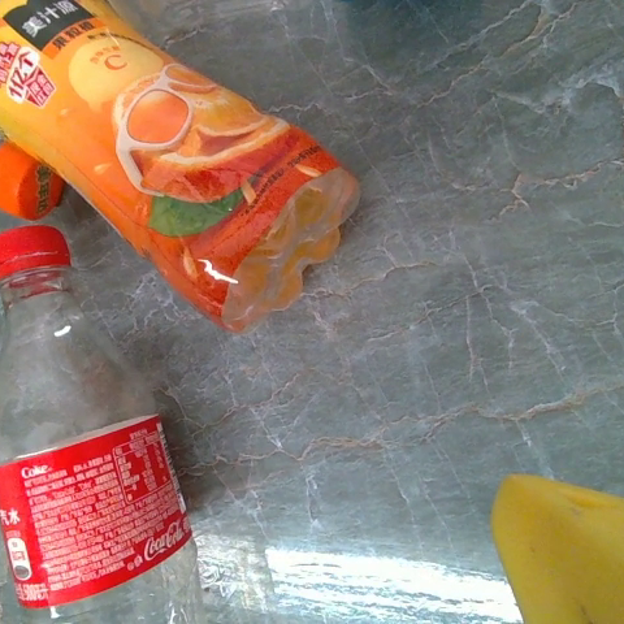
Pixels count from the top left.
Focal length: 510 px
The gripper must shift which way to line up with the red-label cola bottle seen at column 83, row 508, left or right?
I'd say left.
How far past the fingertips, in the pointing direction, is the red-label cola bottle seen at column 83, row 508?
About 4.5 cm along the axis.
